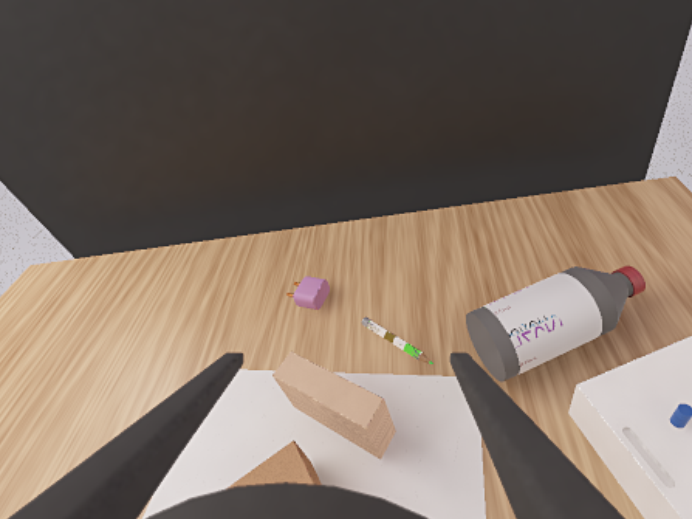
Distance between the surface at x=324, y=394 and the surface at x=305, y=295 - 6.7 inches
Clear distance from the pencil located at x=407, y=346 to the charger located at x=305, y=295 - 2.5 inches
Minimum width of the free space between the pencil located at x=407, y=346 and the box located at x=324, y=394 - 2.9 inches
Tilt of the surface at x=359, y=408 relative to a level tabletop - 0 deg
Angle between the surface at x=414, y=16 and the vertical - 0 deg
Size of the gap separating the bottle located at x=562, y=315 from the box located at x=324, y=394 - 4.3 inches
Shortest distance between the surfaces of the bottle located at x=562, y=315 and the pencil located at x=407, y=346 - 1.8 inches
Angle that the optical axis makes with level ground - 42 deg
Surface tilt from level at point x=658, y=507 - 90 deg
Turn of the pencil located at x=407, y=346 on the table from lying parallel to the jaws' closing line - 42 deg
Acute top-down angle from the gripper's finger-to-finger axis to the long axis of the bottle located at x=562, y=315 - 20 deg
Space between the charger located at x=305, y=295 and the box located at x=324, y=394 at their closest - 3.9 inches
